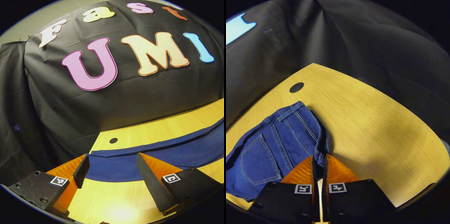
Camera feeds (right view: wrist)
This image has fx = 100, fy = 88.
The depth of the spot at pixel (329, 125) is 20.5 cm.
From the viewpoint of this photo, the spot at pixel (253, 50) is 17.8 cm away.
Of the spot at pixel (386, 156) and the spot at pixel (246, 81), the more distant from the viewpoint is the spot at pixel (246, 81).
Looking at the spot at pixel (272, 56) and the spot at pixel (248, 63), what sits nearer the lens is the spot at pixel (248, 63).
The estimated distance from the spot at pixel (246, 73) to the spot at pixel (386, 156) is 48.3 cm.
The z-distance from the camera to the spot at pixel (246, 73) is 21.9 cm.
